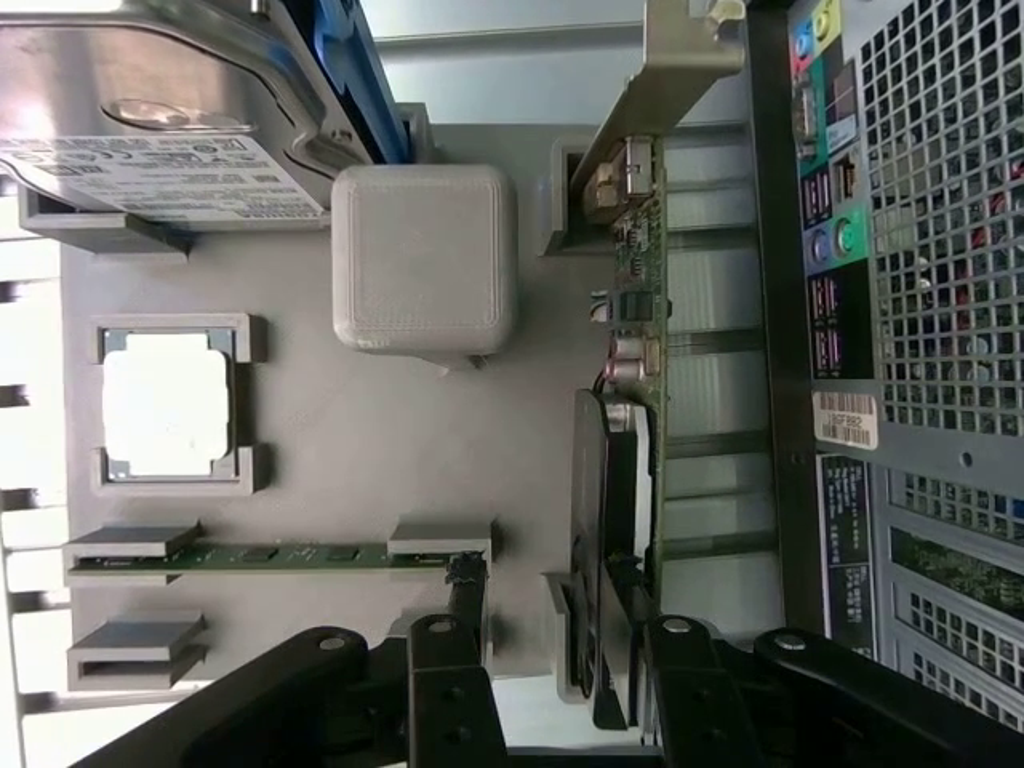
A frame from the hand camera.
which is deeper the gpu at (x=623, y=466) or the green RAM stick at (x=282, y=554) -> green RAM stick
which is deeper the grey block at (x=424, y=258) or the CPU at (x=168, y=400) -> CPU
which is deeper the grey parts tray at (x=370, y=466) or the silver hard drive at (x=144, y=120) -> grey parts tray
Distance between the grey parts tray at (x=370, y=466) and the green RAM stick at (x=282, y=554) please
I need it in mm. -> 44
